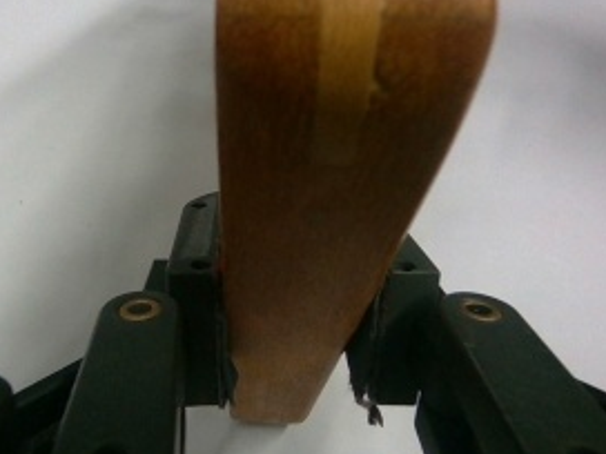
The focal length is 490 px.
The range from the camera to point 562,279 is 18.3 centimeters.
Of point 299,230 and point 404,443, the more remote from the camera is point 404,443.
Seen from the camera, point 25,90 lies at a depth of 17.9 centimeters.
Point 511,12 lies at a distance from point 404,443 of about 24.6 centimeters.
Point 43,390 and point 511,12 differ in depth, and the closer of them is point 43,390.
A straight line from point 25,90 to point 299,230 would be 17.1 centimeters long.
